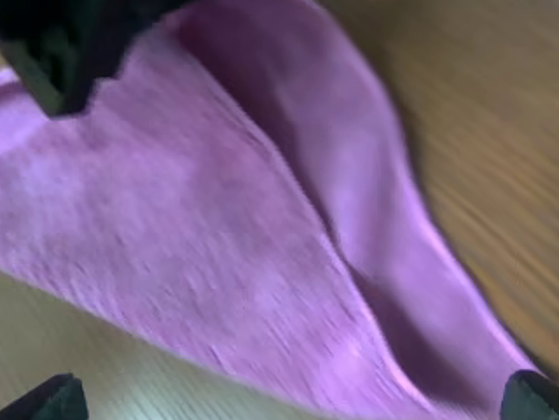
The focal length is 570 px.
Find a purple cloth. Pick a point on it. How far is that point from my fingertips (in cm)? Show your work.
Where the fingertips would meet: pixel (285, 418), depth ~ 9.5 cm
Purple cloth: pixel (208, 210), depth ~ 29.0 cm
Forward = object depth - fingertip depth = 29.0 - 9.5 = 19.5 cm
Right of the fingertips ~ -3.9 cm
Down from the fingertips ~ -3.4 cm
Straight-line distance = sqrt(forward**2 + right**2 + down**2) = sqrt(19.5**2 + (-3.9)**2 + (-3.4)**2) = 20.2 cm
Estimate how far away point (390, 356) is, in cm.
24.1
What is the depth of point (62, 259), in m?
0.305
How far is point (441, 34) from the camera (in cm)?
28.6
